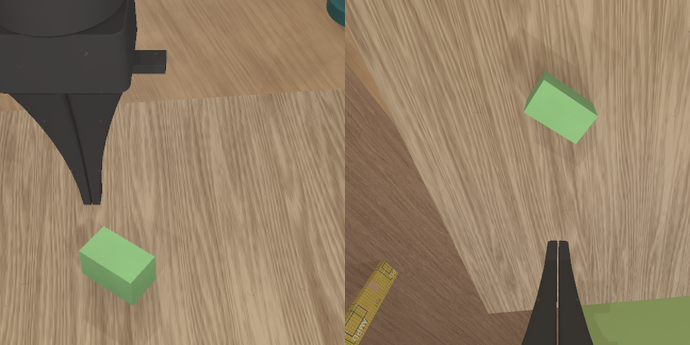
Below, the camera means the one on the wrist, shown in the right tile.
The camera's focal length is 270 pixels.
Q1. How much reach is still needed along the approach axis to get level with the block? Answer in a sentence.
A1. Only counting the approach direction, the block is forward of the fingertip plane by 4.2 inches.

